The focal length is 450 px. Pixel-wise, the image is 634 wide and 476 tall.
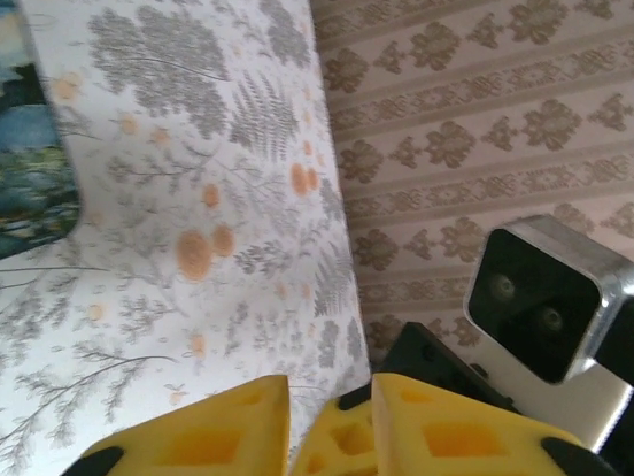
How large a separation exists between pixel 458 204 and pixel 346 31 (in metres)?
0.312

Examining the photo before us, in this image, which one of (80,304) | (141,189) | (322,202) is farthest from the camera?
(322,202)

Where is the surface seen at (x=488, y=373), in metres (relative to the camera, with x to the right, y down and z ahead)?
(0.067, 0.053, 0.175)

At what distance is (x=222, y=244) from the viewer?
379 millimetres

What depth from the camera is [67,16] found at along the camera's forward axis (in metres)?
0.263

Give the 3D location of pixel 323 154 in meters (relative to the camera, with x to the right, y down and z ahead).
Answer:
(0.009, -0.115, 0.614)

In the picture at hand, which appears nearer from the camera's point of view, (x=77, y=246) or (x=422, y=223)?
(x=77, y=246)

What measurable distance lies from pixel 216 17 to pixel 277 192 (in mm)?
177

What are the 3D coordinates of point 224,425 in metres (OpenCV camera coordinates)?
(-0.015, 0.030, 0.072)

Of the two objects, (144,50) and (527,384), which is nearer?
(527,384)

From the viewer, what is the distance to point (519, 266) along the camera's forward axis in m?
0.142

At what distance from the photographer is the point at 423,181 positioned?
0.667 meters

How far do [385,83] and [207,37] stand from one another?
0.342m

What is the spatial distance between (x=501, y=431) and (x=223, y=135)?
1.215 feet

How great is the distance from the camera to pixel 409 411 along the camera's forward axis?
7.3 centimetres

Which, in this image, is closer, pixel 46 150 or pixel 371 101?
pixel 46 150

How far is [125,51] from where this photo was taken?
0.303 metres

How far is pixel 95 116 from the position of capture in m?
0.275

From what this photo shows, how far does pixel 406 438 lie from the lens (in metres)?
0.067

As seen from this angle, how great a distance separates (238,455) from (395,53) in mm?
674

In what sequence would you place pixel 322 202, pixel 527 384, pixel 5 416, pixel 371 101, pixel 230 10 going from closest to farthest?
pixel 527 384
pixel 5 416
pixel 230 10
pixel 322 202
pixel 371 101

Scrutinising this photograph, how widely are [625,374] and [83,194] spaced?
0.270 m

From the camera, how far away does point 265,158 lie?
46.6 cm
